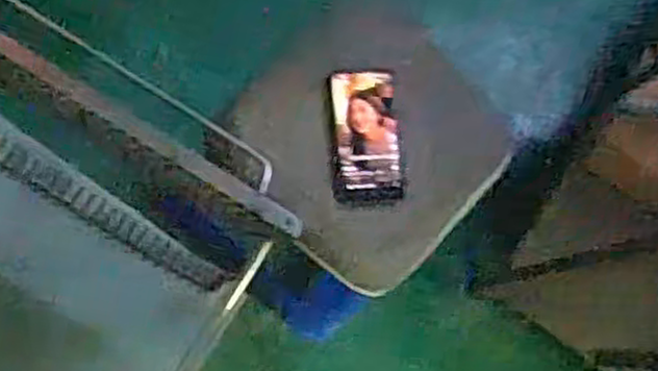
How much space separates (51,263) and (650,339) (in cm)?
87.9

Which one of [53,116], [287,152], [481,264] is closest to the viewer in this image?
[53,116]

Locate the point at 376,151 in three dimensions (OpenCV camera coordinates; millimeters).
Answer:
(55, -39, 981)

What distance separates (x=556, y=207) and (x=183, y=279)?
2.521 ft

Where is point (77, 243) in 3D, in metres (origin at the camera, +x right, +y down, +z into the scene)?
(-0.276, 0.063, 0.840)

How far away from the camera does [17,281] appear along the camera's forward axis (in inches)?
32.62

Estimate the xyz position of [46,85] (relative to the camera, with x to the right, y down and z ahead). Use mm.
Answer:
(-297, -104, 813)

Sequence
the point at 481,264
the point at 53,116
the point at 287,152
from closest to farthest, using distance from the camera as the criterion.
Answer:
the point at 53,116 → the point at 287,152 → the point at 481,264

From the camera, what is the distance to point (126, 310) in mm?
842

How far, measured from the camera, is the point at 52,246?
2.741 feet

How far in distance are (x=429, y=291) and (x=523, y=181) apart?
0.868ft

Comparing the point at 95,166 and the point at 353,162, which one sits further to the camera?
the point at 353,162

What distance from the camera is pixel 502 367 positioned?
57.27 inches

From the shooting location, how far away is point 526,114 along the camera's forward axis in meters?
1.52

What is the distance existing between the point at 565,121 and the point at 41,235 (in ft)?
3.19

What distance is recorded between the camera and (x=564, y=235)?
1.36 m

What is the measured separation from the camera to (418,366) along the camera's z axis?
4.769 feet

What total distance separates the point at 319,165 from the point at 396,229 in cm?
12.3

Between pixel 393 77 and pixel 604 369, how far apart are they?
62.0cm

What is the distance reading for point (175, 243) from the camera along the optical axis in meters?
0.84

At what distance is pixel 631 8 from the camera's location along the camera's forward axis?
1406 mm

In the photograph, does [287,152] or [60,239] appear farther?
[287,152]

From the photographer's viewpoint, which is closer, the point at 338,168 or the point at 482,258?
the point at 338,168
